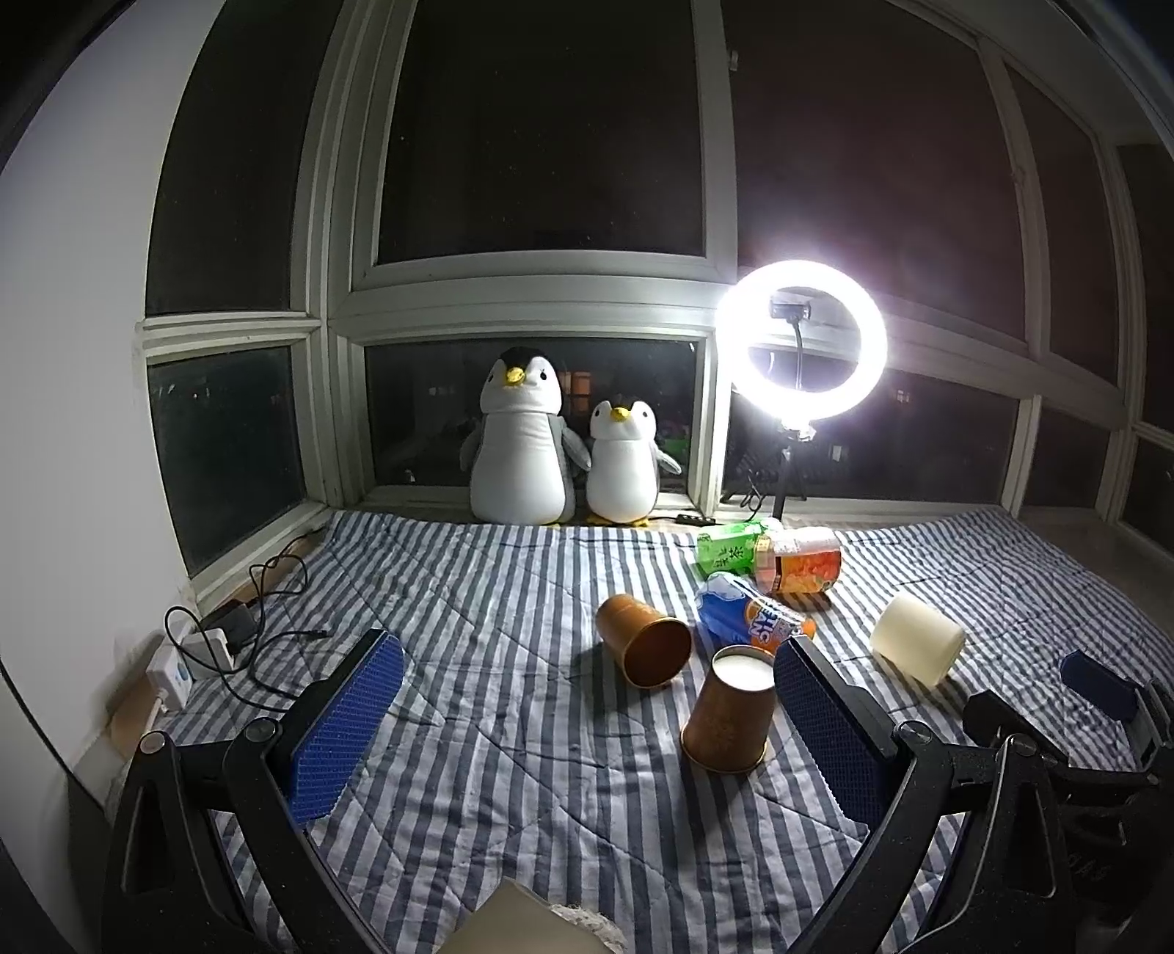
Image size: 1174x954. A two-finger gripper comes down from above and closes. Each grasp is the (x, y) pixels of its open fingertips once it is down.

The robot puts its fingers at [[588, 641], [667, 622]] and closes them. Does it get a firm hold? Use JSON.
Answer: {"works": true}

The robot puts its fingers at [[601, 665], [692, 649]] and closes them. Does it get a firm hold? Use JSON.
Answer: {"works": false, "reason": "slips"}

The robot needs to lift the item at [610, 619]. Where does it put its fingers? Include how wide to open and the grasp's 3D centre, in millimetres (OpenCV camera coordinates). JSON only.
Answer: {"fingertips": [[587, 641], [671, 624]], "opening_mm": 87, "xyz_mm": [40, 126, 419]}

